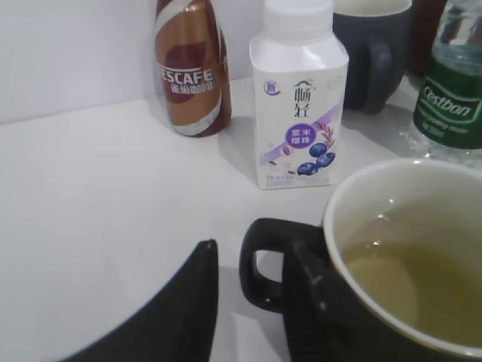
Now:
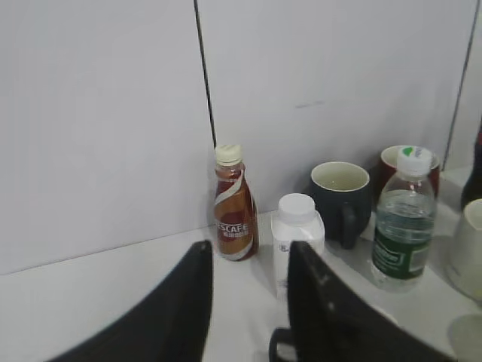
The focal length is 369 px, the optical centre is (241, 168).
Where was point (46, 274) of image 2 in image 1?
out of view
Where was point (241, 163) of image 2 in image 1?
out of view
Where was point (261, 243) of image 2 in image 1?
[235, 116]
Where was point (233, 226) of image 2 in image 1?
[186, 73]
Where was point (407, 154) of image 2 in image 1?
out of view
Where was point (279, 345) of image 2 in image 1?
[259, 254]
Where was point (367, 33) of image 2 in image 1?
out of view
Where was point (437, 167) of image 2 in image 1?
out of view
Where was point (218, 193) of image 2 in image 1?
[158, 11]
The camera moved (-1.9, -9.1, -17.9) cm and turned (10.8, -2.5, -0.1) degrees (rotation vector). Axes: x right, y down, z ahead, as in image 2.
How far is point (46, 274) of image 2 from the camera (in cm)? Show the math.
Same point in image 1: out of view, so can't triangulate
Depth ≈ 50.6 cm
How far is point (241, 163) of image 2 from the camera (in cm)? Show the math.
Same point in image 1: out of view, so can't triangulate
Depth ≈ 45.2 cm
